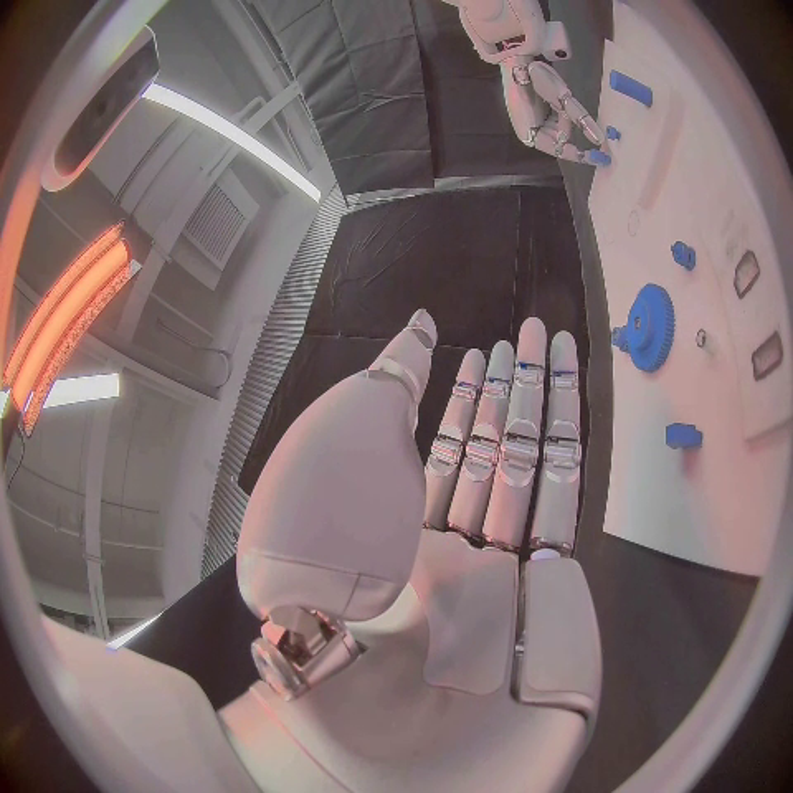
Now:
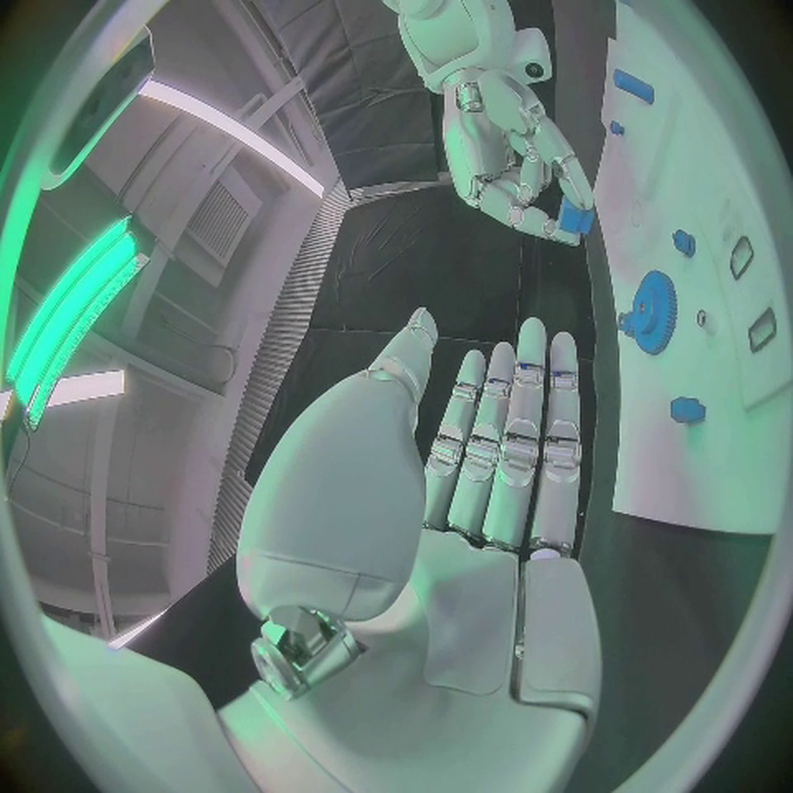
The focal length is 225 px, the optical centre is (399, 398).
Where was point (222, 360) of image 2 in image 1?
[217, 364]
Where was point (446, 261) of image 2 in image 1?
[442, 268]
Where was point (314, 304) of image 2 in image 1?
[309, 310]
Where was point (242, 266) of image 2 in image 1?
[238, 270]
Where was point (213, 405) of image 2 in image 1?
[208, 409]
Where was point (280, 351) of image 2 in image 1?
[274, 355]
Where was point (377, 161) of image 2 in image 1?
[374, 166]
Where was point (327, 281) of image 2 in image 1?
[323, 287]
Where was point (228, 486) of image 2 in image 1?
[222, 491]
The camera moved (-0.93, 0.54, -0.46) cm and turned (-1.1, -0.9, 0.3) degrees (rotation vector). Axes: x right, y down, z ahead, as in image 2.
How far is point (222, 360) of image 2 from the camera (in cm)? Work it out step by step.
In image 1: (217, 364)
Lens distortion: too large to triangulate
Depth ≈ 147.9 cm
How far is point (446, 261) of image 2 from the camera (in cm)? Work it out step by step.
In image 1: (442, 268)
Lens distortion: too large to triangulate
Depth ≈ 83.7 cm
